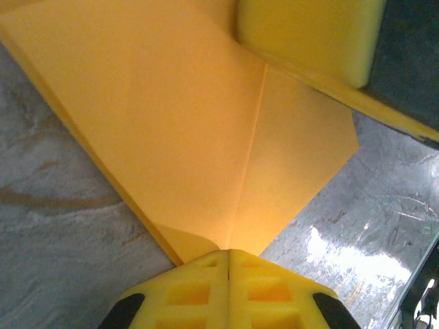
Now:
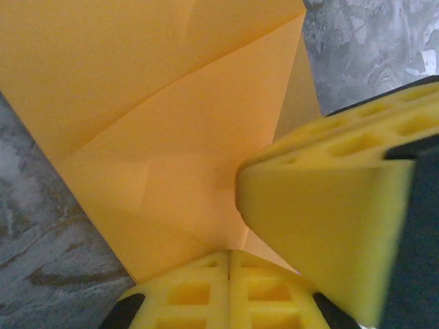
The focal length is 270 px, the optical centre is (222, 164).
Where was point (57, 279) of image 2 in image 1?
[30, 200]
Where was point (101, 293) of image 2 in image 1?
[82, 221]
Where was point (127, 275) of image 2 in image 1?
[113, 204]
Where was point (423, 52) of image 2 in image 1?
out of view
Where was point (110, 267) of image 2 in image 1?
[91, 194]
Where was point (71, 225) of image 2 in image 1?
[44, 140]
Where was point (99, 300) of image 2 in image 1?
[80, 229]
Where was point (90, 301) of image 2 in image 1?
[69, 228]
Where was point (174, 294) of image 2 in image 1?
on the gripper
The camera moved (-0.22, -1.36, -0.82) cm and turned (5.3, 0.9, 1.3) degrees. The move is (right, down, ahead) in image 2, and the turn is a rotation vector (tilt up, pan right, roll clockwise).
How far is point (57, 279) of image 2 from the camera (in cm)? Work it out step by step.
Match in image 1: (30, 200)
Lens distortion: small
Corrected for the turn = (30, 200) rotated by (-5.3, -0.9, -1.3) degrees = (21, 231)
Shift in y = 231 - 279 = -48 px
Pixels from centre = 231 - 164 = 67 px
Depth = (focal length * move down - pixels from centre * move ahead) / shift = (270 * (-1.36) - 67 * (-0.82)) / (-48) = (-367.2 - (-54.94)) / (-48) = -312.26 / (-48) = 6.5 cm
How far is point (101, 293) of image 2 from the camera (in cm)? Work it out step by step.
Match in image 1: (82, 221)
Lens distortion: small
Corrected for the turn = (82, 221) rotated by (-5.3, -0.9, -1.3) degrees = (75, 252)
Shift in y = 252 - 293 = -41 px
Pixels from centre = 252 - 164 = 88 px
Depth = (focal length * move down - pixels from centre * move ahead) / shift = (270 * (-1.36) - 88 * (-0.82)) / (-41) = (-367.2 - (-72.16)) / (-41) = -295.04 / (-41) = 7.2 cm
